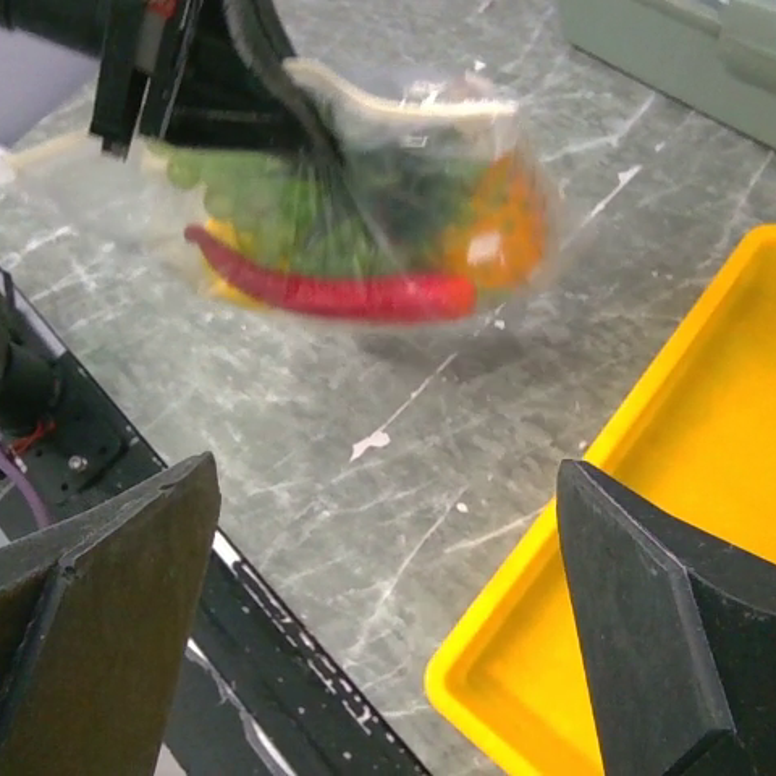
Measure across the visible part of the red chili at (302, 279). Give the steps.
Actual span ~ 14.2 cm
Opposite edges: (209, 262), (472, 312)
Apparent span = sqrt((472 - 209)**2 + (312 - 262)**2) = 268 px
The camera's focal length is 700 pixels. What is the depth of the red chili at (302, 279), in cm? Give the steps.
Depth = focal length * actual span / apparent span = 700 * 14.2 / 268 = 37.1 cm
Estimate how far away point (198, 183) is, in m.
0.341
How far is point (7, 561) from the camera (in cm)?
9.0
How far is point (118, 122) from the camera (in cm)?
26.7
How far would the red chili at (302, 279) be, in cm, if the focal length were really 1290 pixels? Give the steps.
Depth = focal length * actual span / apparent span = 1290 * 14.2 / 268 = 68.4 cm
